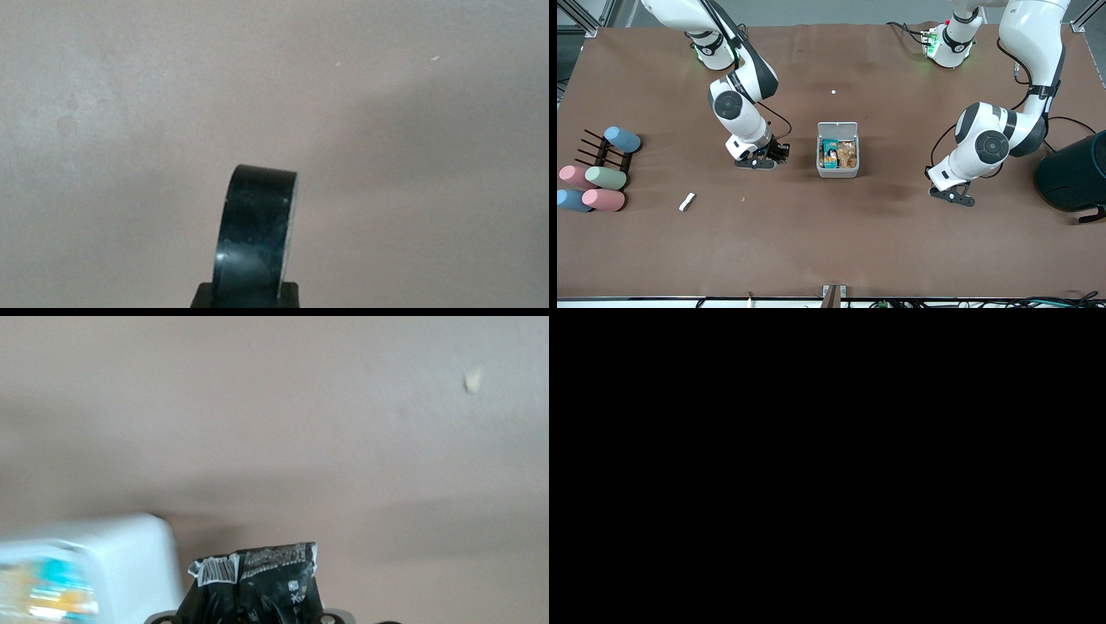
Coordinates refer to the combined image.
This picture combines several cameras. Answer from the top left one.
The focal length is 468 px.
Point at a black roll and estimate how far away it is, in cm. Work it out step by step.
Pixel: (256, 252)
Edge pixels: (215, 251), (284, 260)
Apparent size = sqrt((284 - 215)^2 + (260 - 251)^2) = 70 px
Actual size: about 2.0 cm
Depth = focal length * actual size / apparent size = 468 * 2.0 / 70 = 13.4 cm
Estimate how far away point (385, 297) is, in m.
0.32
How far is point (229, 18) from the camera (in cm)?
28.0
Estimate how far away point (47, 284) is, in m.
0.32
